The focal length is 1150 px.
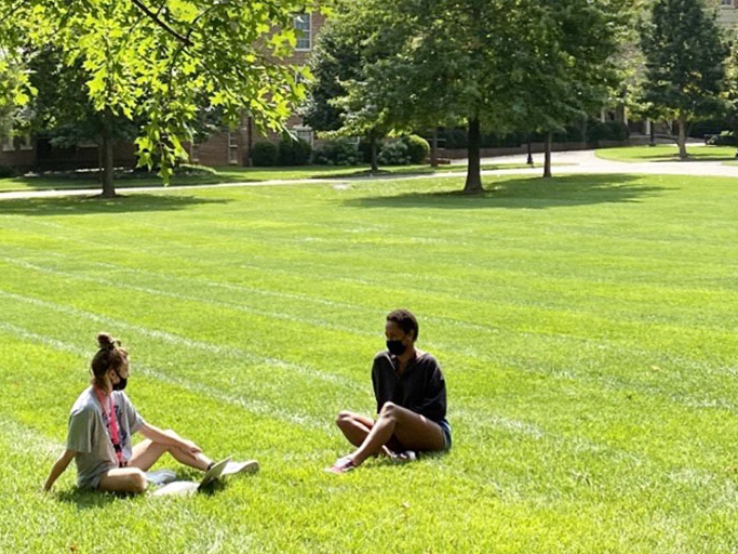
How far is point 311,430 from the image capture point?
8940mm

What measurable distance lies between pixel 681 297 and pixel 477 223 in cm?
1261

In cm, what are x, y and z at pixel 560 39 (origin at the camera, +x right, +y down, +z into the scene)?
(680, -844, 4078)

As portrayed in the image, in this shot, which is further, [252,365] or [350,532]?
[252,365]

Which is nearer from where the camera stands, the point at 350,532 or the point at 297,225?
the point at 350,532

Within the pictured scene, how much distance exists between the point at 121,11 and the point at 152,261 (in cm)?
1319

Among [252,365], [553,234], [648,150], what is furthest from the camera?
[648,150]

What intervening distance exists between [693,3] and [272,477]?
6299 cm

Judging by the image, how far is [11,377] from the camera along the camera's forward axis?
432 inches

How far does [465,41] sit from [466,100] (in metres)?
3.26

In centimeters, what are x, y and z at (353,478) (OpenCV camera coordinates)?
(-10, 131, 745)

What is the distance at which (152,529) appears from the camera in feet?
21.1

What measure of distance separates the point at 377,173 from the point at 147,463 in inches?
1975

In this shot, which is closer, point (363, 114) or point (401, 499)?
point (401, 499)

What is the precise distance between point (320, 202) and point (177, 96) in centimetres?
2913

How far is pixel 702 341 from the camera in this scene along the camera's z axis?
12.2 m

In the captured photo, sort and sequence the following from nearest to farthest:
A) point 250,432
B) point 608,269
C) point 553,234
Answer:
1. point 250,432
2. point 608,269
3. point 553,234

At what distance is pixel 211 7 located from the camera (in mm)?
7932

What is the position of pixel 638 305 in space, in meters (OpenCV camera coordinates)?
(3.47, 0.37, 14.77)

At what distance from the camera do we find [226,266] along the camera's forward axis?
2026 centimetres

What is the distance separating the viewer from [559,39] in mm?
40747

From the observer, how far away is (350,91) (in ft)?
140

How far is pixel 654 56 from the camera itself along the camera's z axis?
65541mm
